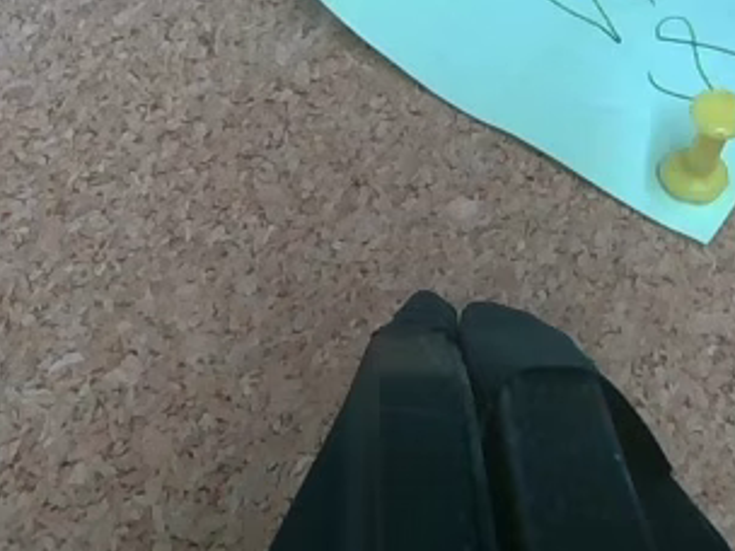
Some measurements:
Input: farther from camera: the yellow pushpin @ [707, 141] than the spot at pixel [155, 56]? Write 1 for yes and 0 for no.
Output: 0
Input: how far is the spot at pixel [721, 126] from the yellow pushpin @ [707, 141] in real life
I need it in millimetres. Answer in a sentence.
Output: Going straight from the yellow pushpin @ [707, 141] to the spot at pixel [721, 126] covers 4 mm.
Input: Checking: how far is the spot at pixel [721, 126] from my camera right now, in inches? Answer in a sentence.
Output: The depth of the spot at pixel [721, 126] is 4.2 in.
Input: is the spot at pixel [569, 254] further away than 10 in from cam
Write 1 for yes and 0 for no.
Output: 0
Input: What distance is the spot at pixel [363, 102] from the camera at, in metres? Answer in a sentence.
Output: In this image, the depth of the spot at pixel [363, 102] is roughly 0.126 m.
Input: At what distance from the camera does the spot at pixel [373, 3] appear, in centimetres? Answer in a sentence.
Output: Looking through the camera, the spot at pixel [373, 3] is about 13.4 cm away.
